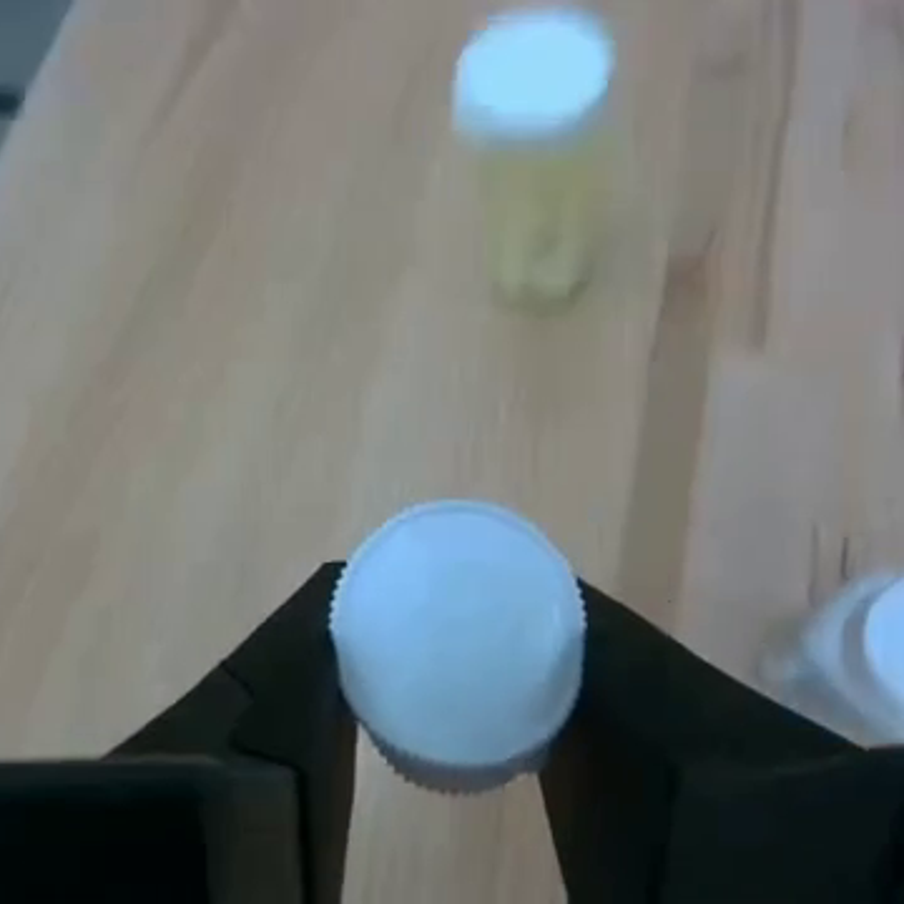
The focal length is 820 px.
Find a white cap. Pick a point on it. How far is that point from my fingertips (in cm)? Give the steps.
Where the fingertips would meet: at (430, 603), depth ~ 11.0 cm
White cap: at (455, 611), depth ~ 8.1 cm
Forward = object depth - fingertip depth = 8.1 - 11.0 = -2.9 cm
Right of the fingertips ~ 0.0 cm
Down from the fingertips ~ -0.4 cm
Total distance = sqrt(forward**2 + right**2 + down**2) = sqrt((-2.9)**2 + 0.0**2 + (-0.4)**2) = 2.9 cm
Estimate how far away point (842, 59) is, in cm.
36.9
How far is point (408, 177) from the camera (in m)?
0.209
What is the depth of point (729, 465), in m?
0.312
